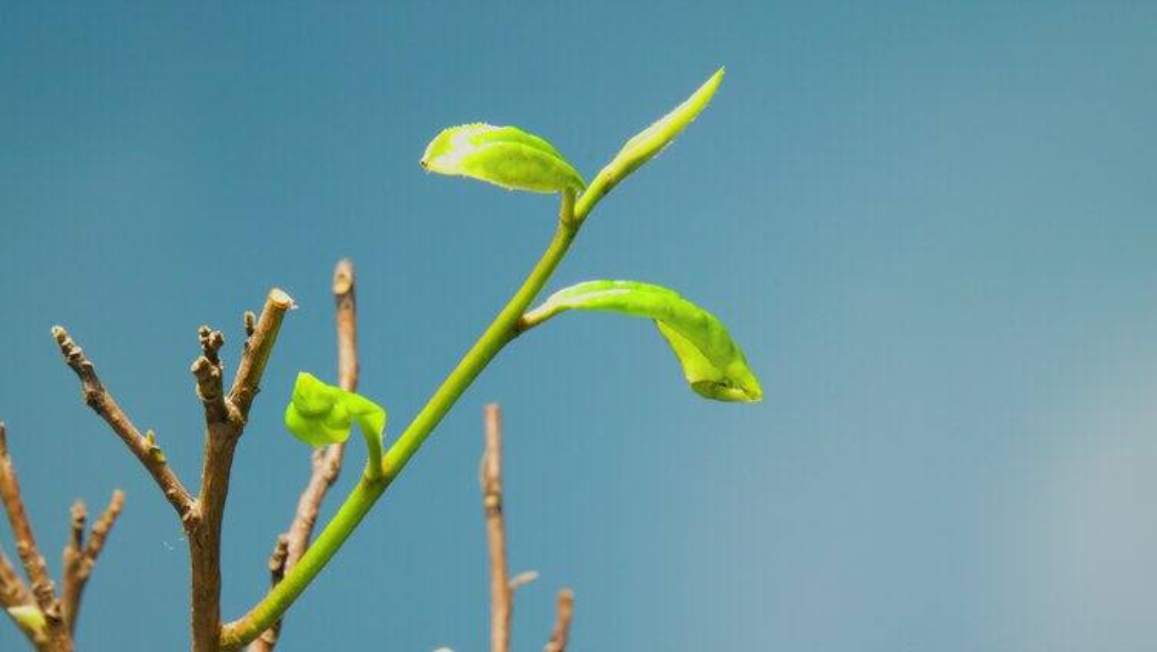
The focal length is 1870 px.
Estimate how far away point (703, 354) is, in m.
0.166
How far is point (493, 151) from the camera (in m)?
0.158
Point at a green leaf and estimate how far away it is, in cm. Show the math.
Pixel: (674, 326)
Edges: (563, 289), (757, 379)
Apparent size = √((757 - 563)² + (379 - 289)²) = 214 px
Real size ≈ 1.9 cm
Distance from the camera = focal length · real size / apparent size = 1870 · 1.9 / 214 = 16.6 cm
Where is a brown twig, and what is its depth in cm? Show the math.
Pixel: (123, 425)
Edges: (53, 326), (191, 512)
Apparent size = √((191 - 53)² + (512 - 326)²) = 232 px
Real size ≈ 1.9 cm
Distance from the camera = focal length · real size / apparent size = 1870 · 1.9 / 232 = 15.3 cm
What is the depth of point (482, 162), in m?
0.158
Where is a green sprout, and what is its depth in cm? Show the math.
Pixel: (516, 317)
Edges: (220, 640), (719, 82)
Apparent size = √((719 - 220)² + (640 - 82)²) = 749 px
Real size ≈ 6.3 cm
Distance from the camera = focal length · real size / apparent size = 1870 · 6.3 / 749 = 15.7 cm
